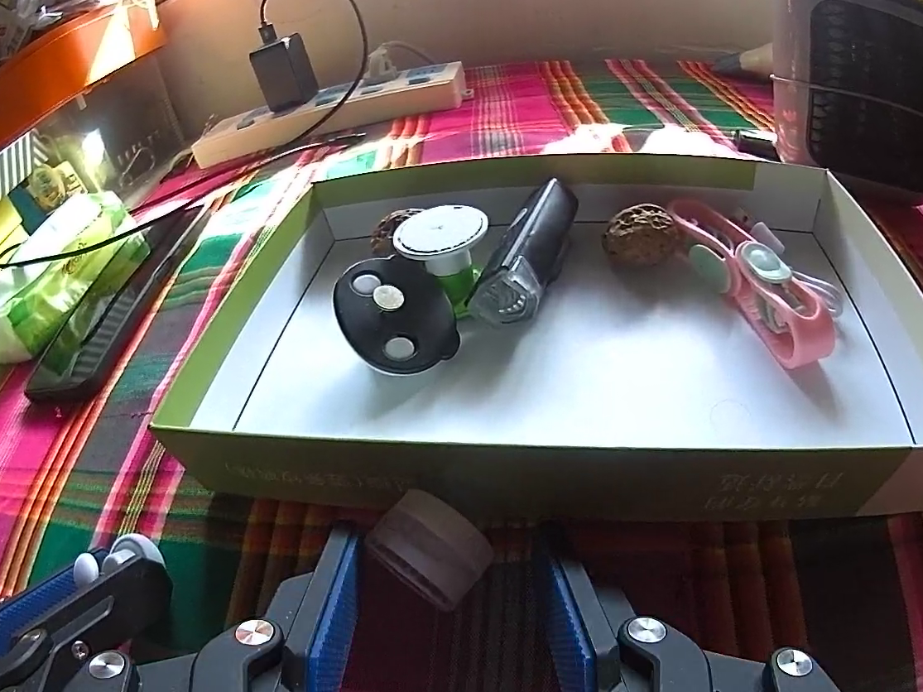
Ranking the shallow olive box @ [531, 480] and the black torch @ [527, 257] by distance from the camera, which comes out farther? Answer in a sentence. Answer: From the camera's viewpoint, the farther of the shallow olive box @ [531, 480] and the black torch @ [527, 257] is the black torch.
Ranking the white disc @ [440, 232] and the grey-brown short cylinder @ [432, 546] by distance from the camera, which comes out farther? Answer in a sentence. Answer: From the camera's viewpoint, the farther of the white disc @ [440, 232] and the grey-brown short cylinder @ [432, 546] is the white disc.
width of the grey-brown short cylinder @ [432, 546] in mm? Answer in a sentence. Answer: The grey-brown short cylinder @ [432, 546] has a width of 26 mm.
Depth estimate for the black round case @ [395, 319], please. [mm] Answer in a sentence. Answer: Relative to the camera, the black round case @ [395, 319] sits at a depth of 166 mm.
